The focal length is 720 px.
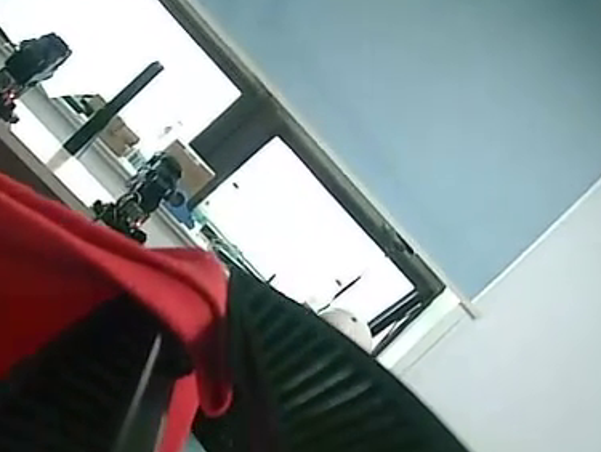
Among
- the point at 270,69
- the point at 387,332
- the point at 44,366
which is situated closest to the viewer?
the point at 44,366

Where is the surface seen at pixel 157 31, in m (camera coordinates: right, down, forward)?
(-0.497, -0.679, 2.457)

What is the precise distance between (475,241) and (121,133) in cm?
127.7

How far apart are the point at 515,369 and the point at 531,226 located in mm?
526

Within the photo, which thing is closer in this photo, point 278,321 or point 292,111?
point 278,321

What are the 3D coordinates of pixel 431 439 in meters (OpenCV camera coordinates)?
(0.016, 0.026, 0.091)

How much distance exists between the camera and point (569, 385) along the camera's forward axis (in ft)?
8.848

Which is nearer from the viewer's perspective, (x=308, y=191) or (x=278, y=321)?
(x=278, y=321)

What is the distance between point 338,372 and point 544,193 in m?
2.547

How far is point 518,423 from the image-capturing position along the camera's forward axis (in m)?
2.700

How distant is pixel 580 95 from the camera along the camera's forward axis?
2.455 m

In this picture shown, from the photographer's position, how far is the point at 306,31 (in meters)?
2.313

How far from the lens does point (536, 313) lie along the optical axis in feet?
8.682

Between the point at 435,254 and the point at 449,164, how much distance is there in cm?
31.1

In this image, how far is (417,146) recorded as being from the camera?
7.972 feet

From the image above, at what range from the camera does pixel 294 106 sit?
235.7cm

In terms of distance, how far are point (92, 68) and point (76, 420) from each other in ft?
8.335

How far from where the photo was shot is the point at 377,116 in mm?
2395

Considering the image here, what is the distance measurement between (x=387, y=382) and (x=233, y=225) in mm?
2648

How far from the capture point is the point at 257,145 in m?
2.585

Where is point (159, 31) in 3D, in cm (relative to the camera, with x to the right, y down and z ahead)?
(-49.1, -67.9, 245.7)

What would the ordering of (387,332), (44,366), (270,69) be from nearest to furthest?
(44,366)
(270,69)
(387,332)
